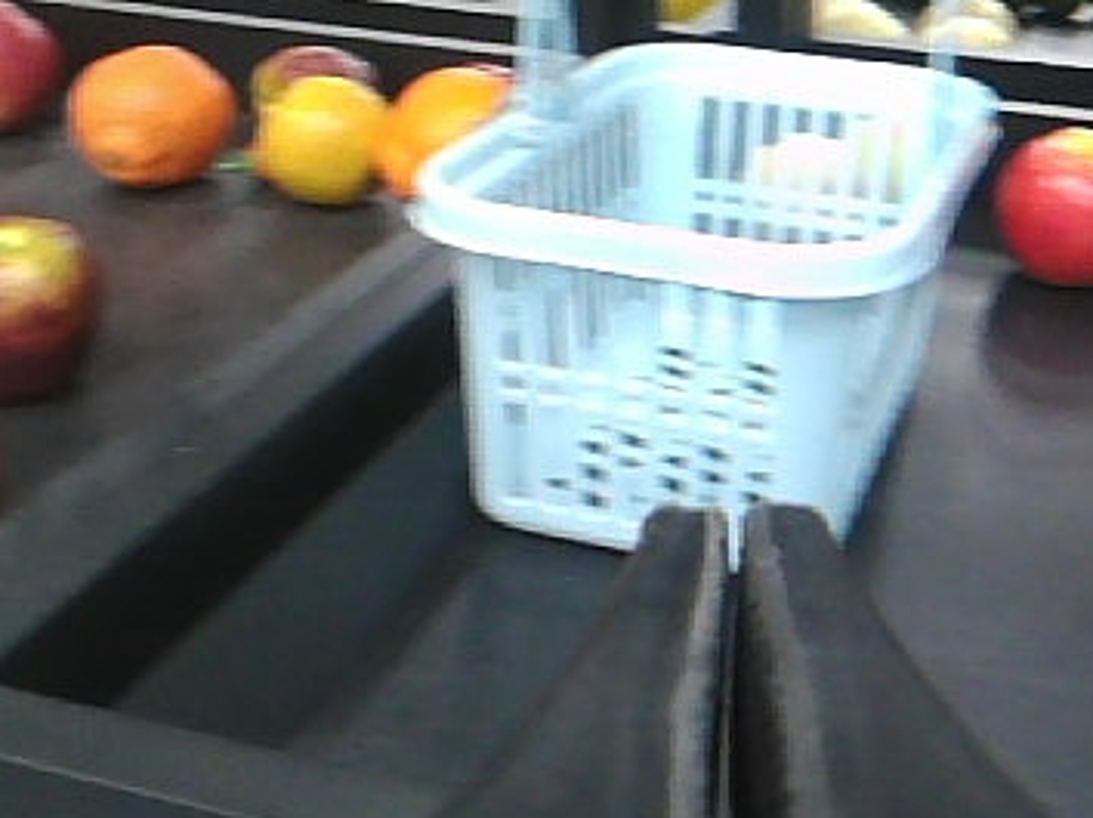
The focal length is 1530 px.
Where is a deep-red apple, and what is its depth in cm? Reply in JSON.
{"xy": [7, 300], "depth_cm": 69.0}
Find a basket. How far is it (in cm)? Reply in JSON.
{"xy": [720, 177], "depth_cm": 80.6}
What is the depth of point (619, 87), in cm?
76.4
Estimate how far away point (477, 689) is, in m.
0.54
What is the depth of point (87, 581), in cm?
48.4
